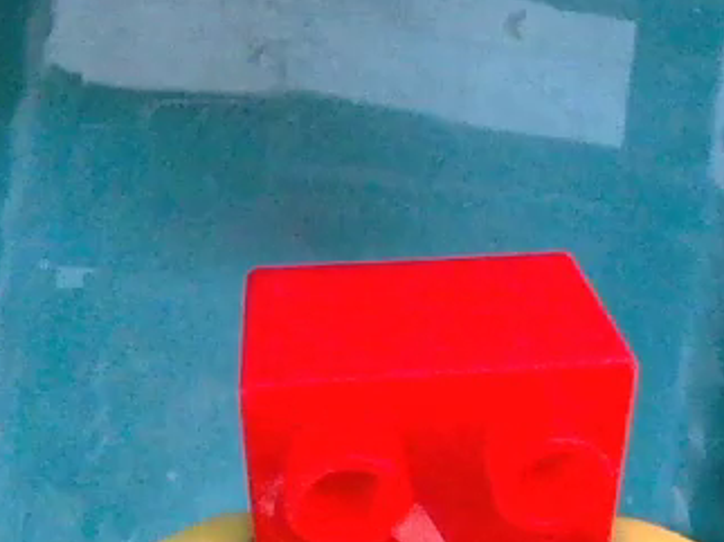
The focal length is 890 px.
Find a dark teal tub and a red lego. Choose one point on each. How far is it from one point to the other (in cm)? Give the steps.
Dark teal tub: at (392, 41), depth ≈ 16.4 cm
Red lego: at (432, 446), depth ≈ 7.3 cm
Gap across the image ≈ 5.5 cm
Depth gap = 16.4 − 7.3 = 9.1 cm
Distance = √(gap across the image² + depth gap²) = √(5.5² + 9.1²) = 10.6 cm
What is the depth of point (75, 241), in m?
0.15
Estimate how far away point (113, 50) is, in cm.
15.0
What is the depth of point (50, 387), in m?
0.15
